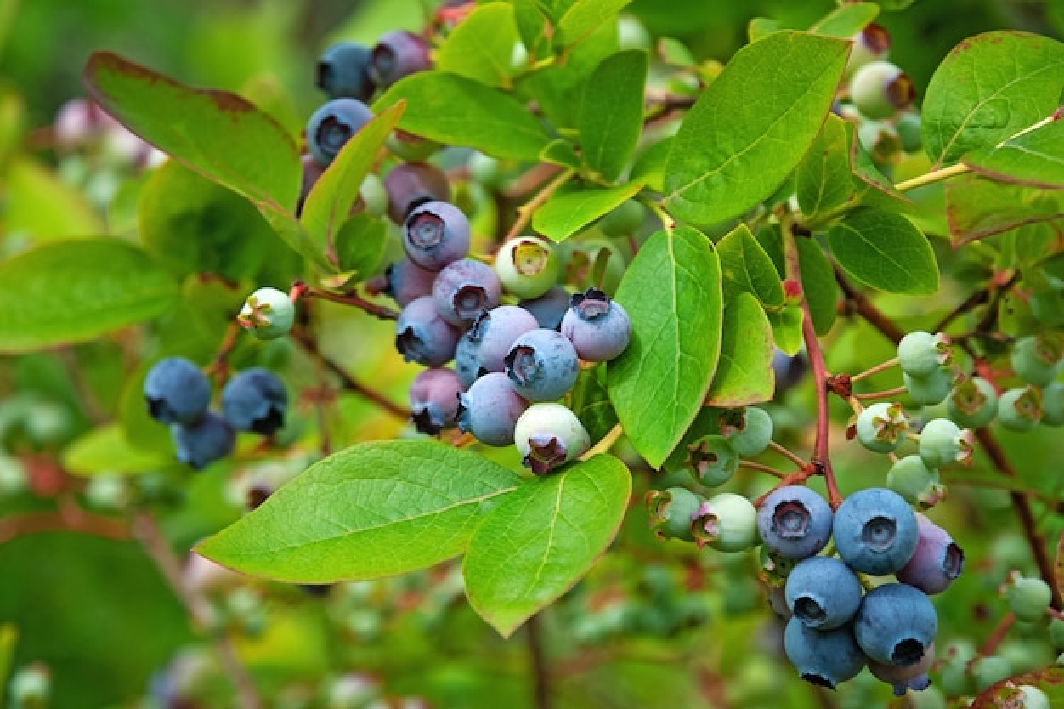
The depth at the point at column 684, row 298 is 31.2 centimetres.
The distance separating the cluster of blueberries near column 498, row 337 and the unripe green berry near column 726, row 522 is roughly 5.0 centimetres.
The point at column 1012, row 310 and the oval green leaf near column 366, row 516 are 14.0 centimetres apart.
In camera coordinates, the blueberry near column 876, row 531 has a depth of 29.5 centimetres.
The depth at the oval green leaf near column 366, row 516 is 30.9 centimetres.
